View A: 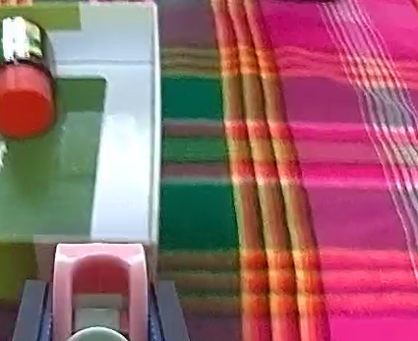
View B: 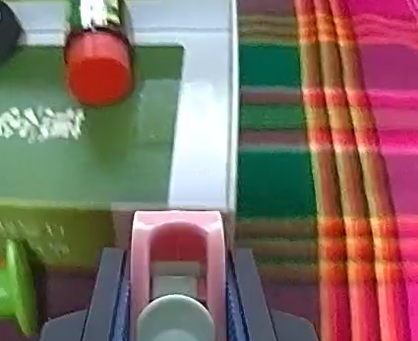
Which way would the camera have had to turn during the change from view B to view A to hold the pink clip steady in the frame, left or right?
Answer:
left
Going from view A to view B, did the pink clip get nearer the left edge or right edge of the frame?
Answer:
right edge
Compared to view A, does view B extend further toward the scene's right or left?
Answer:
left
